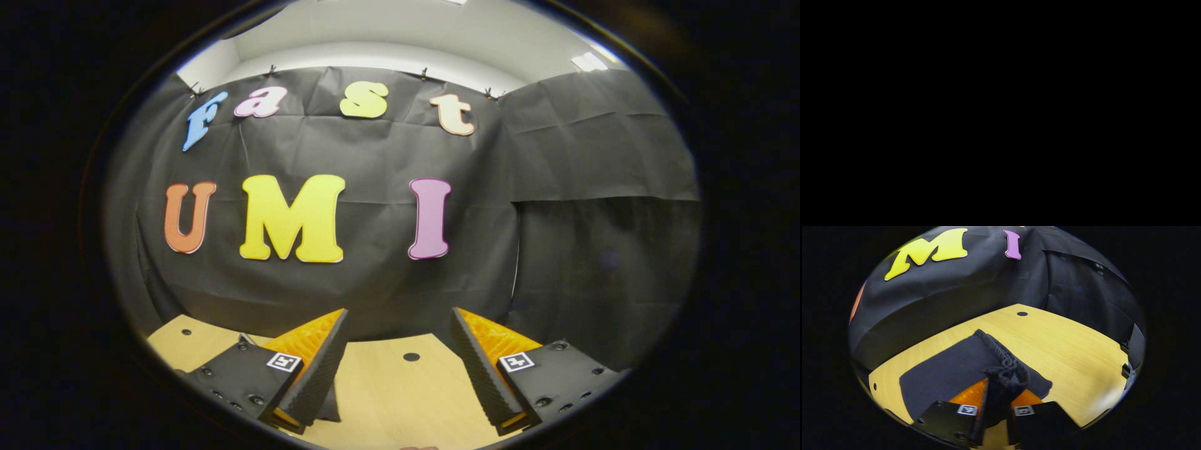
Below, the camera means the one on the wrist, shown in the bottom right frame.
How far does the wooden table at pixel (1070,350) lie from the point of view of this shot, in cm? About 22.2 centimetres
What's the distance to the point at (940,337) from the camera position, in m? About 0.329 metres
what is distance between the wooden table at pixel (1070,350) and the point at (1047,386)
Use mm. About 139 millimetres
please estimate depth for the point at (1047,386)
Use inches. About 6.0 inches
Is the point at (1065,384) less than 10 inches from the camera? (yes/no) Yes
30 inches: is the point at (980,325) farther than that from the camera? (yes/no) No
